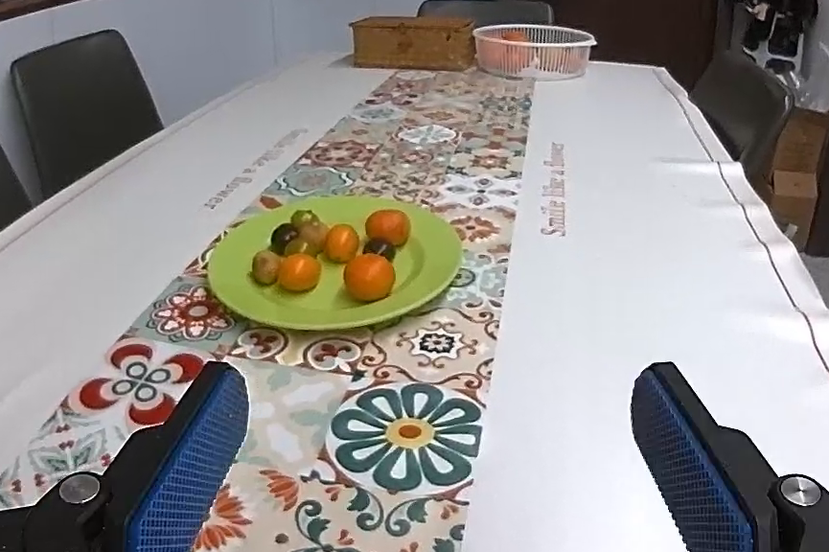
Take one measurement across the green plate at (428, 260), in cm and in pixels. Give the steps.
True size ≈ 21.9 cm
Opposite edges: (208, 267), (460, 259)
Size in the image = √((460 - 208)² + (267 - 259)²) = 252 px
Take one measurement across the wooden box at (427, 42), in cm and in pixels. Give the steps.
True size ≈ 26.3 cm
Opposite edges: (354, 40), (474, 44)
Size in the image = √((474 - 354)² + (44 - 40)²) = 120 px
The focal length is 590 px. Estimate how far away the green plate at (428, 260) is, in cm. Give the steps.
Distance = focal length · true size / size in the image = 590 · 21.9 / 252 = 51.3 cm
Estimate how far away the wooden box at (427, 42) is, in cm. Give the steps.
Distance = focal length · true size / size in the image = 590 · 26.3 / 120 = 129.3 cm
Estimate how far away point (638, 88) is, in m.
1.121
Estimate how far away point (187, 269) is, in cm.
51.6
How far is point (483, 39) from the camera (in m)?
1.212
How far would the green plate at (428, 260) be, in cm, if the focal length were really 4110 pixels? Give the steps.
Distance = focal length · true size / size in the image = 4110 · 21.9 / 252 = 357.2 cm
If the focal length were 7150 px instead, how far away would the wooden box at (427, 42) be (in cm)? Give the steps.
Distance = focal length · true size / size in the image = 7150 · 26.3 / 120 = 1567.0 cm
